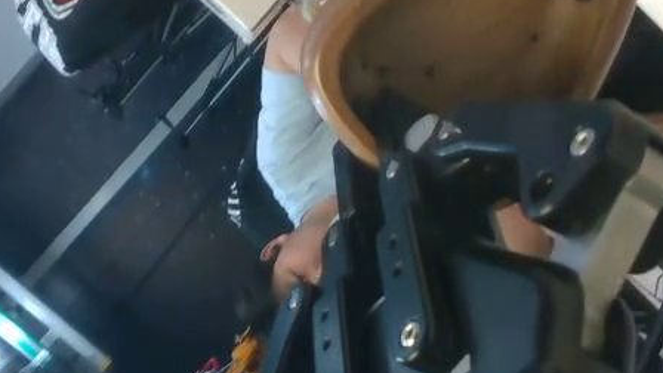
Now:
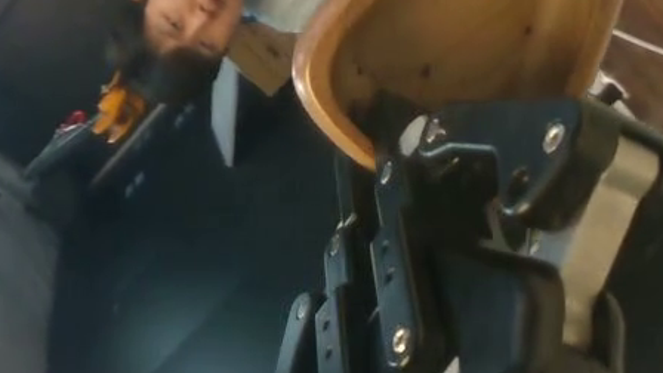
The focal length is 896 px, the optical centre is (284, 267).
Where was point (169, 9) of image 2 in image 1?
[295, 265]
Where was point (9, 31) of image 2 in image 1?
[155, 284]
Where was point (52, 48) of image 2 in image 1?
[193, 298]
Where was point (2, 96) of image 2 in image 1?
[144, 343]
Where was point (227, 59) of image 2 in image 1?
hidden
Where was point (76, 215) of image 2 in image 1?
out of view
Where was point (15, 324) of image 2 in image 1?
out of view
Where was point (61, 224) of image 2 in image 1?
out of view
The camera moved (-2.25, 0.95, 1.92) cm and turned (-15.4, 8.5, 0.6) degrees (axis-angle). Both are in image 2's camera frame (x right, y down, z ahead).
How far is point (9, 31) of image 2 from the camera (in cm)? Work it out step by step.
Match in image 1: (155, 284)
Lens distortion: small
Without the rotation = (155, 284) rotated by (15.4, -8.5, -0.6) degrees = (7, 36)
Parallax in y = 36 - 31 = 5 px, too small to triangulate
Estimated depth ≈ 363.9 cm
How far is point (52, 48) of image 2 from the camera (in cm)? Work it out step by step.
Match in image 1: (193, 298)
Lens distortion: small
Without the rotation = (193, 298) rotated by (15.4, -8.5, -0.6) degrees = (49, 52)
Parallax in y = 52 - 48 = 4 px, too small to triangulate
Estimated depth ≈ 368.1 cm
